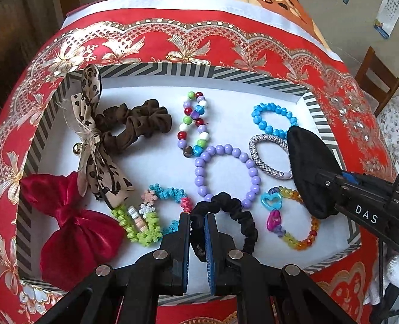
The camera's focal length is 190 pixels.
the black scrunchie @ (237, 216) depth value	0.15 m
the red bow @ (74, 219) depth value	0.12 m
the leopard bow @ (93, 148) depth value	0.14 m
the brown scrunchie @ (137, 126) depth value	0.16 m
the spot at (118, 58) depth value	0.24 m
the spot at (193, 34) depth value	0.26 m
